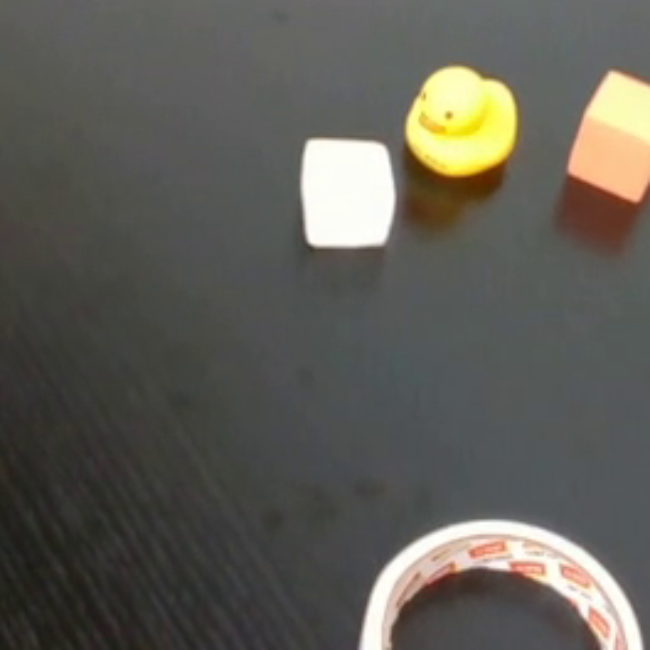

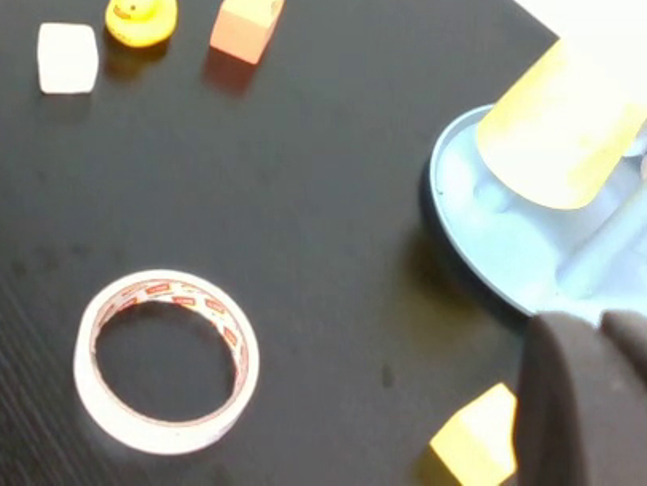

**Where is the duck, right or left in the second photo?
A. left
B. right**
A

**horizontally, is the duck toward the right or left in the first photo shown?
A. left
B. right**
B

